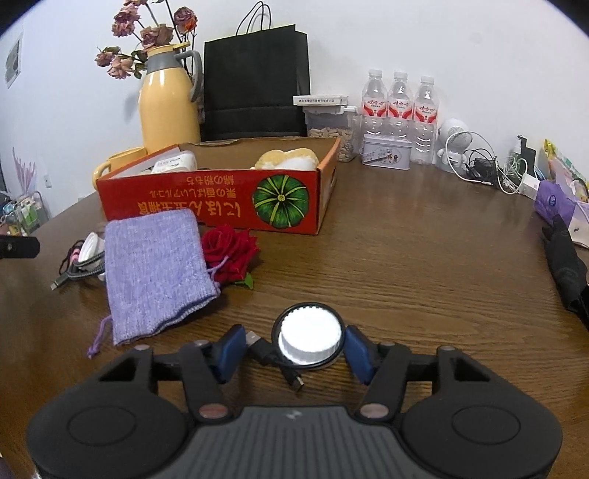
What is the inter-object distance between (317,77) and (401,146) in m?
0.292

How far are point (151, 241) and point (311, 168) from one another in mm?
235

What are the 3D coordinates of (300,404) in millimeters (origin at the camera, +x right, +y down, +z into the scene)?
(3, 76, 138)

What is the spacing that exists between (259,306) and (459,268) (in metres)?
0.195

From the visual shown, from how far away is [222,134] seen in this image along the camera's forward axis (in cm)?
62.2

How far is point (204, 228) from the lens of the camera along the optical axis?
1.010ft

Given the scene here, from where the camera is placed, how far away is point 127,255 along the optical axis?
0.205 m

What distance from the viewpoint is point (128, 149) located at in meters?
0.847

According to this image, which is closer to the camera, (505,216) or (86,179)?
(505,216)

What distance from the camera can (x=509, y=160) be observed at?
512 millimetres

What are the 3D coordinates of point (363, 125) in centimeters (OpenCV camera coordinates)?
(16.1, -33.2, 57.4)

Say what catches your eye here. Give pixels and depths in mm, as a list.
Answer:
- table [423,264]: 242 mm
- red box [220,202]: 288 mm
- white cap [309,338]: 149 mm

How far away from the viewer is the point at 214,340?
6.91 inches

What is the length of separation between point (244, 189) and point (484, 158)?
2.014 ft

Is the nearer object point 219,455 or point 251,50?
point 219,455

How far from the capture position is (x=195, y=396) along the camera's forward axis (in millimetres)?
61

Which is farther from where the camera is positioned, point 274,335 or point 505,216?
point 505,216

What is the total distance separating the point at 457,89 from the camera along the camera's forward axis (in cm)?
48.5
